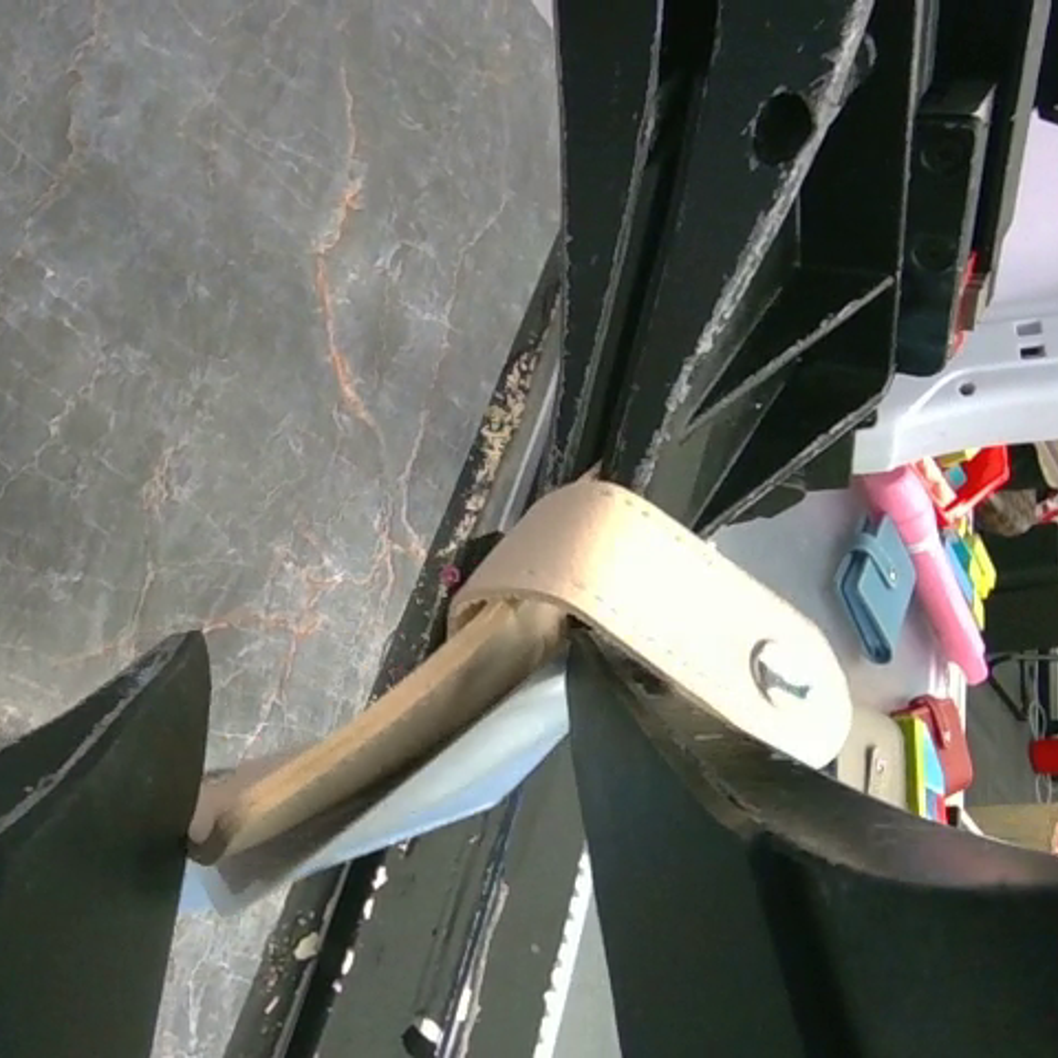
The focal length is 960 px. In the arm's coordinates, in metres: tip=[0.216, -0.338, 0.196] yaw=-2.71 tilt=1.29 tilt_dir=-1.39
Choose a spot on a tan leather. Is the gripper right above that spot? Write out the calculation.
Tan leather: at (596, 560)
Where the gripper would land: (388, 650)
Gap right in the picture ≈ 0.000 m
Gap up in the picture ≈ 0.004 m
Picture right, in the arm's axes = (cos(yaw), sin(yaw)) = (cos(-2.71), sin(-2.71)) = (-0.908, -0.418)
Picture up, in the arm's axes = (-sin(yaw), cos(yaw)) = (0.418, -0.908)
Move = gap right × picture right + gap up × picture up = 0.000 × (-0.908, -0.418) + 0.004 × (0.418, -0.908) = (0.002, -0.004) m
Goal = tip + move = (0.216, -0.338) + (0.002, -0.004) = (0.218, -0.342) m
Distance to move = √(0.002² + (-0.004)²) = 0.004 m
Lined up (within 0.02 m)? 0.004 < 0.02, so yes
